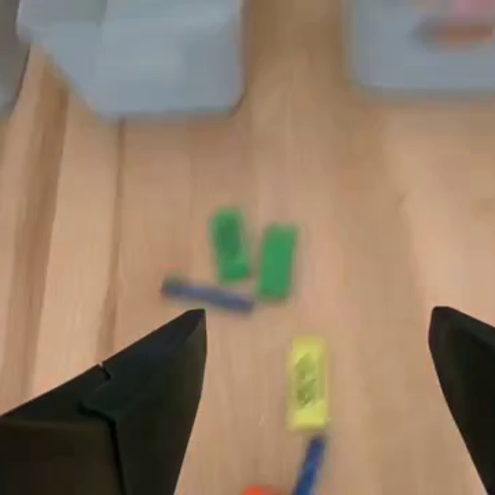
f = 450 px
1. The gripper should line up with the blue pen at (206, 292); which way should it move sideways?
left
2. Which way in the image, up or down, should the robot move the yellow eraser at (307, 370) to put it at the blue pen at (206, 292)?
up
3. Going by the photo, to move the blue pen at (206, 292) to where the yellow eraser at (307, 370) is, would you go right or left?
right
